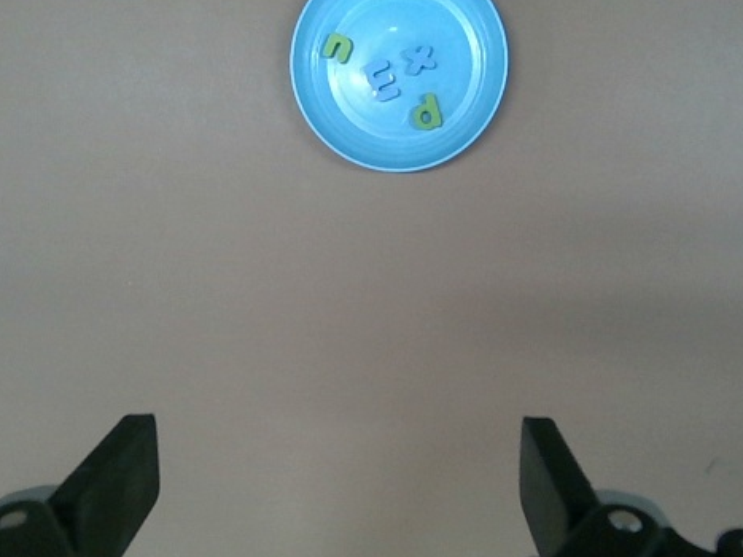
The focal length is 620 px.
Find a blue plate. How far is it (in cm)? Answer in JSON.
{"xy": [398, 48], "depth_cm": 58.0}
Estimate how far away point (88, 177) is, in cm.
61.8
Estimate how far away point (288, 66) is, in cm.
59.5
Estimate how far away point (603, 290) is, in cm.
60.6
